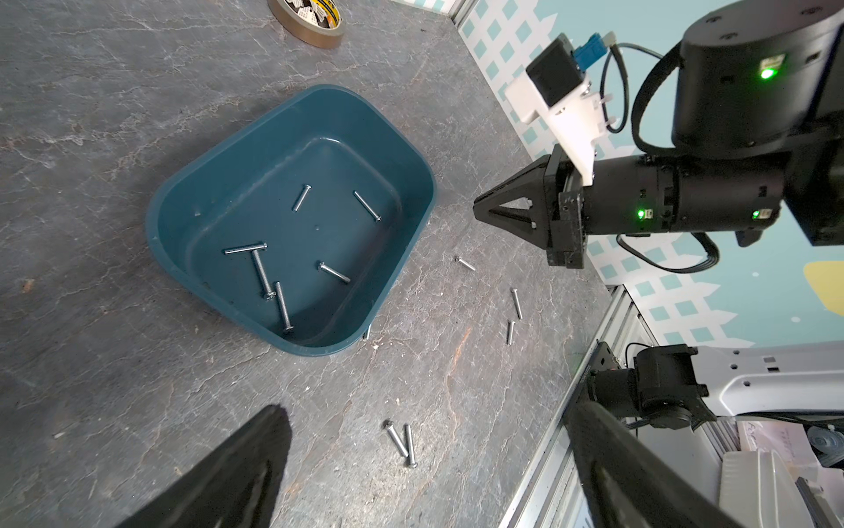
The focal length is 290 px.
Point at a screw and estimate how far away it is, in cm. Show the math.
Location: (388, 424)
Opposite edges: (386, 420), (406, 457)
Span in the image = sqrt((406 - 386)^2 + (457 - 420)^2) = 42 px
Actual span: about 3.7 cm
Distance from the camera = focal length * actual span / span in the image = 290 * 3.7 / 42 = 25.5 cm
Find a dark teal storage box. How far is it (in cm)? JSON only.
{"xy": [323, 141], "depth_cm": 34.4}
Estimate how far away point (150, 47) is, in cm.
27.7
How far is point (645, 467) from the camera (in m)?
0.067
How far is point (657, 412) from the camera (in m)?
0.374
